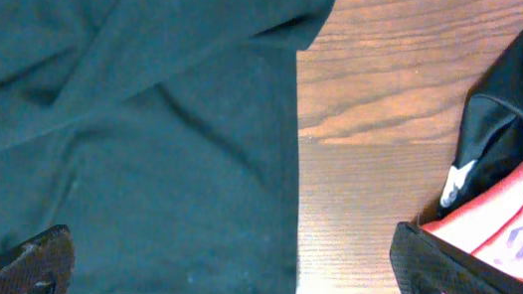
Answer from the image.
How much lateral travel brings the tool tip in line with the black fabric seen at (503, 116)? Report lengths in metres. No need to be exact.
The arm's lateral step to align the jaws with the black fabric seen at (503, 116) is 0.22 m to the right.

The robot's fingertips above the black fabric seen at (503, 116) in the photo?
No.

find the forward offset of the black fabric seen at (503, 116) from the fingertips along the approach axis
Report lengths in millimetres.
The remaining forward travel before the fingers are even with the black fabric seen at (503, 116) is 167 mm.

